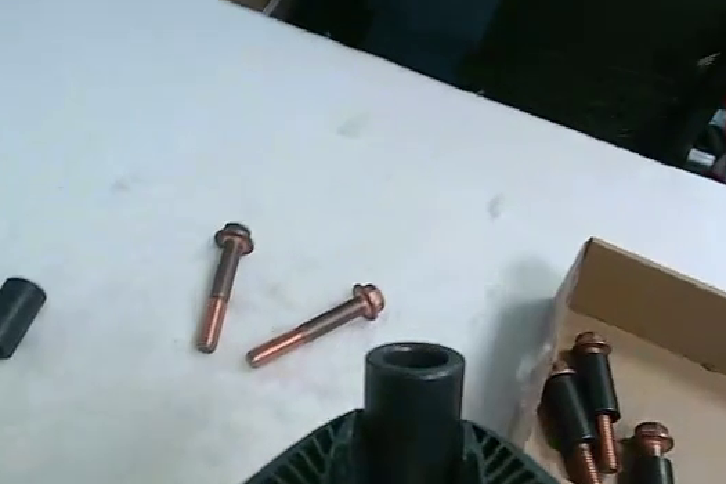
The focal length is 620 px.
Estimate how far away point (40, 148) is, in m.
0.35
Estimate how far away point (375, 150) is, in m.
0.41
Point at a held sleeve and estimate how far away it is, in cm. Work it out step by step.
Pixel: (414, 415)
Edge pixels: (364, 443), (462, 445)
Size in the image = sqrt((462 - 364)^2 + (445 - 443)^2) = 98 px
True size ≈ 2.0 cm
Distance = focal length * true size / size in the image = 620 * 2.0 / 98 = 12.7 cm
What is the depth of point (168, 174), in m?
0.35
